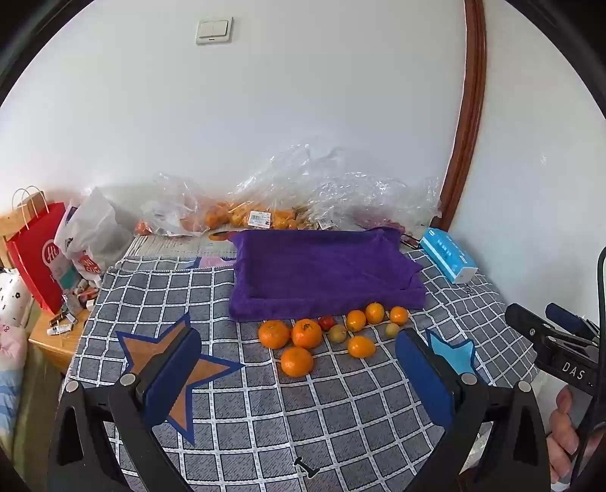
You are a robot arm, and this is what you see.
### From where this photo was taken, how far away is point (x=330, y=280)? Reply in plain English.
Estimated at 44 cm.

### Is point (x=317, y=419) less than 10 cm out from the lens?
No

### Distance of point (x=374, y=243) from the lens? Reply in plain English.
Its depth is about 53 cm.

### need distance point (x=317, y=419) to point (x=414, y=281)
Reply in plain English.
Best guess: 32 cm.

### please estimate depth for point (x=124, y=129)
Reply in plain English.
Approximately 41 cm.

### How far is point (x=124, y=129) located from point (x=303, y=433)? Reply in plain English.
The distance is about 75 cm.

